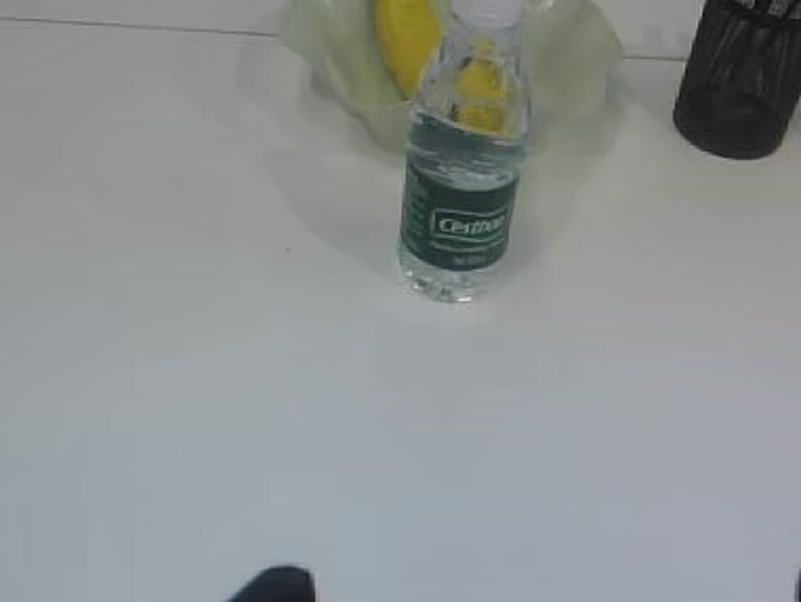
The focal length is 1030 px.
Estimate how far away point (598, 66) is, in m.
0.665
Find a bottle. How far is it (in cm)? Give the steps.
Location: (469, 106)
Opposite edges: (410, 122), (527, 137)
Apparent size = √((527 - 410)² + (137 - 122)²) = 118 px
Physical size ≈ 5.7 cm
Depth = focal length × physical size / apparent size = 1030 × 5.7 / 118 = 49.8 cm
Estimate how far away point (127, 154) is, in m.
0.609
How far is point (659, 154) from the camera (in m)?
0.692
